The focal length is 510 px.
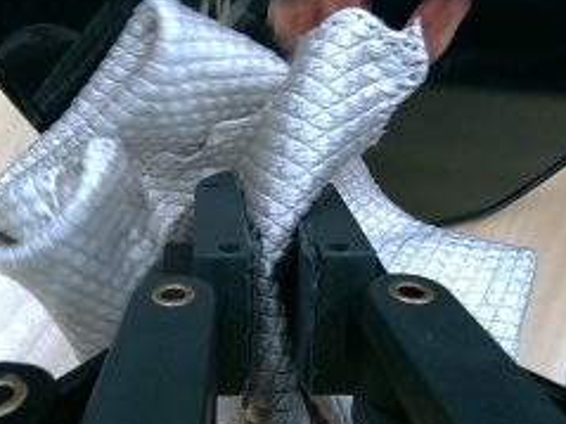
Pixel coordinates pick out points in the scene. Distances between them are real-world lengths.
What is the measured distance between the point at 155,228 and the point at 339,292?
4.3cm

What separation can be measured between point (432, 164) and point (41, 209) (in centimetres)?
11.6

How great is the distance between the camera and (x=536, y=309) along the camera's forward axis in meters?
0.177

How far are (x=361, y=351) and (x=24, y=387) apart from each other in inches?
1.93

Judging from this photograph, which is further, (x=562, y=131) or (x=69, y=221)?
(x=562, y=131)

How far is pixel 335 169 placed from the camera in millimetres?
100

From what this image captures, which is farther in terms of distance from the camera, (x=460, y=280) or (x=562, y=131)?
(x=562, y=131)

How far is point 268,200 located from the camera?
95 mm

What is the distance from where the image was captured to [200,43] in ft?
0.321

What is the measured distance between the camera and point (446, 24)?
0.127 metres

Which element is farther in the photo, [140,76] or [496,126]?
[496,126]

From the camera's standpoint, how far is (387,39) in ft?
0.310

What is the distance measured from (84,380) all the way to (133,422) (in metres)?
0.021

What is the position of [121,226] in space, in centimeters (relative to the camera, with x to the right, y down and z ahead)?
(-3.1, 0.3, 9.7)

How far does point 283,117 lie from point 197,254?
3.2cm

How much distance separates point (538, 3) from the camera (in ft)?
0.419

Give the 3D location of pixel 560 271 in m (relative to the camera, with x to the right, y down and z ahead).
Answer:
(0.094, 0.021, 0.187)

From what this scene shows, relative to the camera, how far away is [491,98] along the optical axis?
0.146 m

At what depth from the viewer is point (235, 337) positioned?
8.1cm

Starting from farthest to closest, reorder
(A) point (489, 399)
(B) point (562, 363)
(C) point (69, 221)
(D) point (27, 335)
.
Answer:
(B) point (562, 363), (D) point (27, 335), (C) point (69, 221), (A) point (489, 399)

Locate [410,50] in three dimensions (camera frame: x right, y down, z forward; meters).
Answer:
(0.023, -0.029, 0.097)

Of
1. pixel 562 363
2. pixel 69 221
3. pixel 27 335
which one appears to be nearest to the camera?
pixel 69 221
